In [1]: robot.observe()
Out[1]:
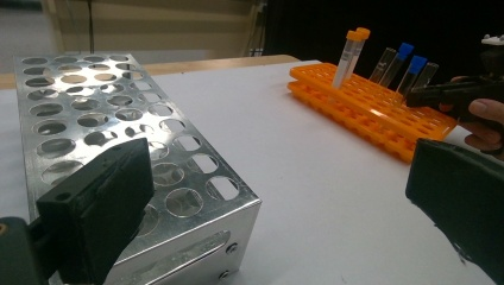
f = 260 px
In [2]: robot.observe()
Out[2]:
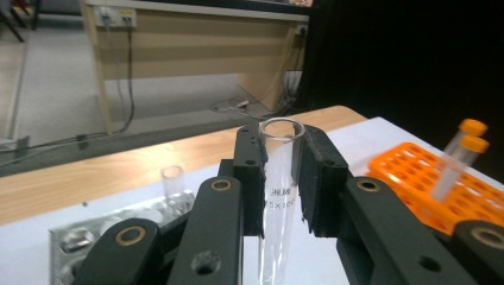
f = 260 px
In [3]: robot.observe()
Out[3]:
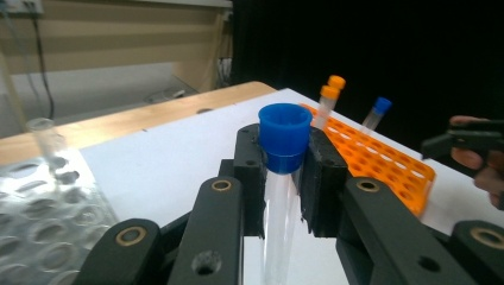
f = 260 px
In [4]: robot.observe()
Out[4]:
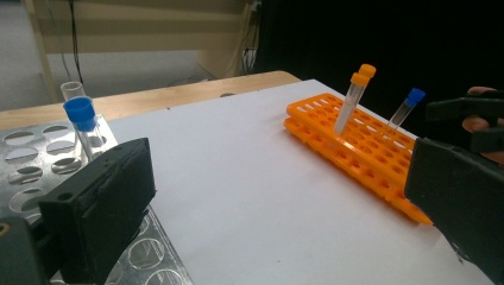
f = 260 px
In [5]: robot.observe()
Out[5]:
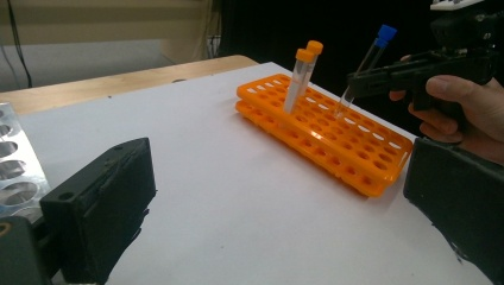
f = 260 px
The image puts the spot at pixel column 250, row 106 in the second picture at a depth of 80.8 in.
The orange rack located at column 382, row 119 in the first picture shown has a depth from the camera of 13.7 in.
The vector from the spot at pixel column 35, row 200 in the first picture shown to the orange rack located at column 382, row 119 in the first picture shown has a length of 14.3 in.
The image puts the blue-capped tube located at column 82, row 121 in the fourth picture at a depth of 6.5 in.
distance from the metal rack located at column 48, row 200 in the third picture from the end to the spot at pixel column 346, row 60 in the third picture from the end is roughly 47.1 in
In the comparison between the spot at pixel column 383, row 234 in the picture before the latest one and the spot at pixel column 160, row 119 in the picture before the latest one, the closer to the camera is the spot at pixel column 383, row 234 in the picture before the latest one.
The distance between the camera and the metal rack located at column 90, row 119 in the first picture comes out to 7.0 in.
